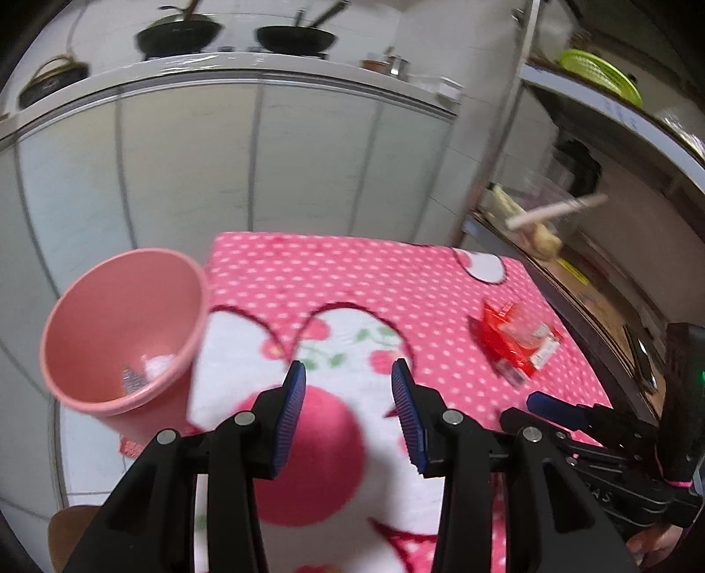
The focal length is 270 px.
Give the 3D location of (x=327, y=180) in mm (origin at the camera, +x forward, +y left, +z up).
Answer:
(849, 79, 399)

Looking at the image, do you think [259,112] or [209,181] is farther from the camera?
[209,181]

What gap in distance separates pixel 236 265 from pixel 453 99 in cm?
101.4

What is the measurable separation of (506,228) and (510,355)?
365 millimetres

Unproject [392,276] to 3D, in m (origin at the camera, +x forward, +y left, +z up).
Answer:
(0.344, -0.053, 0.030)

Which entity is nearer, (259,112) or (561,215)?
(561,215)

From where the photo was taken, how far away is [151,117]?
42.7 centimetres

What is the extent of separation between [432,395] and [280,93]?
2.608 ft

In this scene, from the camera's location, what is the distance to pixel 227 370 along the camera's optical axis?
198 millimetres

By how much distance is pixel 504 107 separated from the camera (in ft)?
1.286

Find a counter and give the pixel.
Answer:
(264, 66)

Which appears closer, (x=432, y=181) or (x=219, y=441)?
(x=219, y=441)

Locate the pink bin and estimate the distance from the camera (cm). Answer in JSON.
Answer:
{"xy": [118, 326], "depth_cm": 28.5}

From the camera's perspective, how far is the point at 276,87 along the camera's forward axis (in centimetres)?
55.1

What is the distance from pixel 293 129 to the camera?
0.668m

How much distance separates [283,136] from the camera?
26.33 inches

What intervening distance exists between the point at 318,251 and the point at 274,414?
0.278m

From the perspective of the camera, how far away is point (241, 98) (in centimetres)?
52.9

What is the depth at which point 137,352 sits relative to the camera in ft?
1.064
